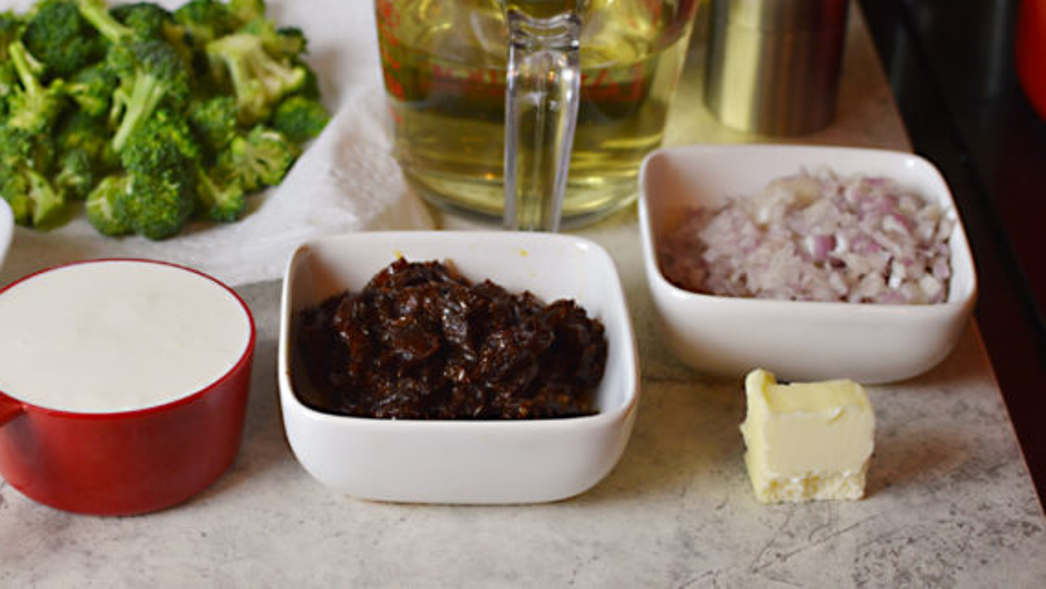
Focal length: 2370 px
camera depth of the red measuring cup near [111, 413] - 78 centimetres
the white square bowl near [465, 441] width, estimated - 12 centimetres
